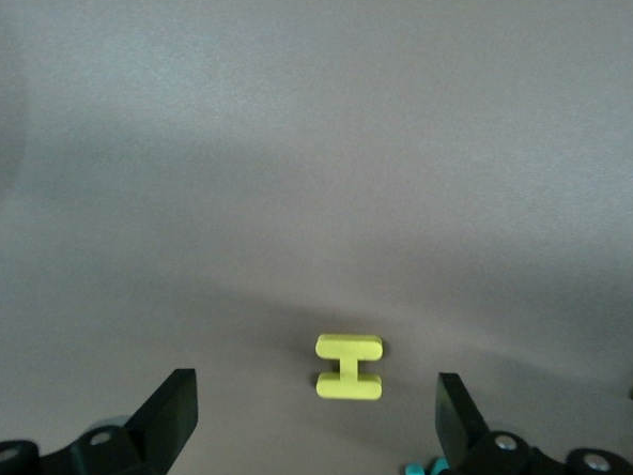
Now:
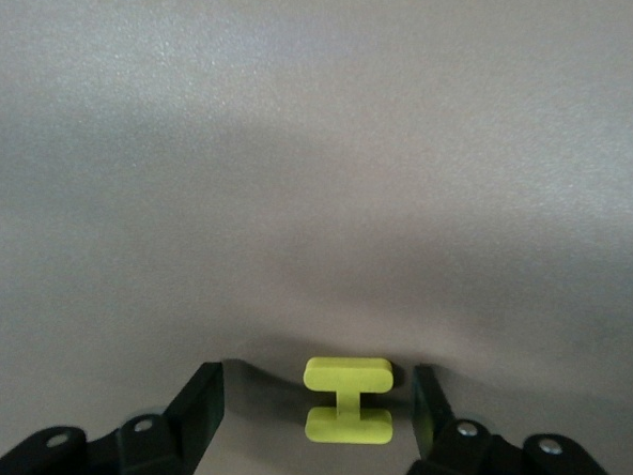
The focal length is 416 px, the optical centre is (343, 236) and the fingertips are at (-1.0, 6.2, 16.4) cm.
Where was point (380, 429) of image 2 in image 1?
[372, 388]
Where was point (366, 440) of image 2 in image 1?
[361, 396]
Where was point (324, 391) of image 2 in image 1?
[331, 359]
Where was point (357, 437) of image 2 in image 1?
[355, 393]
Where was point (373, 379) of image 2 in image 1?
[367, 349]
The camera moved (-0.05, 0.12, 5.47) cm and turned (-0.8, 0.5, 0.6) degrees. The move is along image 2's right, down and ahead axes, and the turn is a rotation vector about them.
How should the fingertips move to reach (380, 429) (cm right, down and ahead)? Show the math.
In image 1: (372, 388)
Lens distortion: small
Without the rotation = (372, 388) rotated by (0.8, -0.5, -0.6) degrees = (370, 381)
Disparity in y = 381 - 429 = -48 px
Pixels from centre = 381 - 236 = 145 px
Depth = (focal length · move down - pixels from centre · move ahead) / disparity = (416 · 0.12 - 145 · 5.47) / (-48) = (49.92 - 793.15) / (-48) = -743.23 / (-48) = 15.5 cm
Right of the camera = (x - centre x) · depth / focal length = (380 - 343) · 15.5 / 416 = 1.4 cm
Down from the camera = (y - centre y) · depth / focal length = (429 - 236) · 15.5 / 416 = 7.2 cm
Offset = (right, down, depth) - fingertips = (1.4, 7.2, 15.5) - (-1.0, 6.2, 16.4) = (2.4, 1.0, -0.9) cm
Would the fingertips close on that exact spot? maybe
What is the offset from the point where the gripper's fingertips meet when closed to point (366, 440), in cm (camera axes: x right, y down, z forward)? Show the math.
In image 1: (361, 396)
Lens distortion: small
Without the rotation = (361, 396) rotated by (0.8, -0.5, -0.6) degrees = (359, 389)
Disparity in y = 389 - 440 = -51 px
Pixels from centre = 389 - 236 = 153 px
Depth = (focal length · move down - pixels from centre · move ahead) / disparity = (416 · 0.12 - 153 · 5.47) / (-51) = (49.92 - 836.91) / (-51) = -786.99 / (-51) = 15.4 cm
Right of the camera = (x - centre x) · depth / focal length = (366 - 343) · 15.4 / 416 = 0.9 cm
Down from the camera = (y - centre y) · depth / focal length = (440 - 236) · 15.4 / 416 = 7.6 cm
Offset = (right, down, depth) - fingertips = (0.9, 7.6, 15.4) - (-1.0, 6.2, 16.4) = (1.9, 1.4, -1.0) cm
Would the fingertips close on that exact spot? maybe
